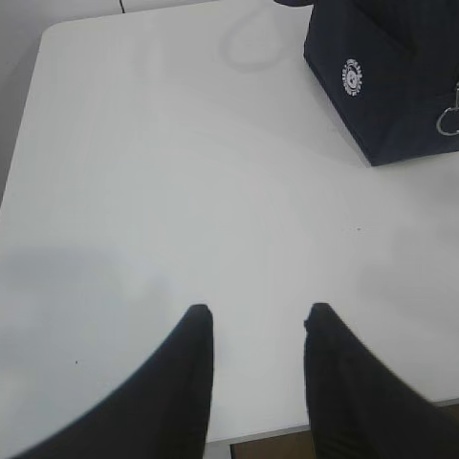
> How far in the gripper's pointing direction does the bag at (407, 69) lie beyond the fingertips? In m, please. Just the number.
0.27
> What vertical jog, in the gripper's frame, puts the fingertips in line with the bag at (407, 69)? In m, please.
0.05 up
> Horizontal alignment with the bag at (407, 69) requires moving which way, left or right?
right
